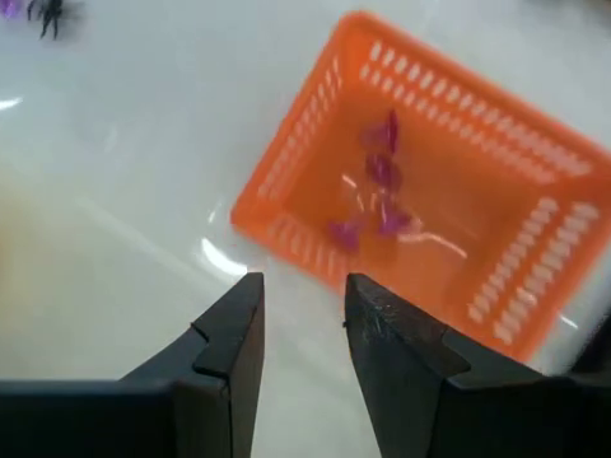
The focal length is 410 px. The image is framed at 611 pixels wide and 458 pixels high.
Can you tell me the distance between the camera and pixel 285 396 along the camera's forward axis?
254 mm

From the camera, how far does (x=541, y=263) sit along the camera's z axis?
21.4cm

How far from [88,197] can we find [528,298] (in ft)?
0.817

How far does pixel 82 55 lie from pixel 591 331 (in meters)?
0.340

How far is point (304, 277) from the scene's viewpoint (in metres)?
0.248

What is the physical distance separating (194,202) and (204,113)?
53 millimetres

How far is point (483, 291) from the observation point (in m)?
0.239

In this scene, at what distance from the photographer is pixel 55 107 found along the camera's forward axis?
23.9cm

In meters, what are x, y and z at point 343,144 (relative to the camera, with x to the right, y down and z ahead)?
(0.021, -0.048, 0.238)

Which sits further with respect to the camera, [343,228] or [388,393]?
[343,228]

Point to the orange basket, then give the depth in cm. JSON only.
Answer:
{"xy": [532, 286], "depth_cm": 21.1}

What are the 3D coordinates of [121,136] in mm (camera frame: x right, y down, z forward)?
(-111, -56, 241)

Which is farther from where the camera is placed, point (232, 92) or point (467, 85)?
point (232, 92)

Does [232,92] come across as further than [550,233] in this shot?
Yes

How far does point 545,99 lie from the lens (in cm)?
24.0

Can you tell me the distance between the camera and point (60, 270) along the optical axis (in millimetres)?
247

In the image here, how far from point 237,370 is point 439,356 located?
32 millimetres

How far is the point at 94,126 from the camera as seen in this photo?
240 millimetres
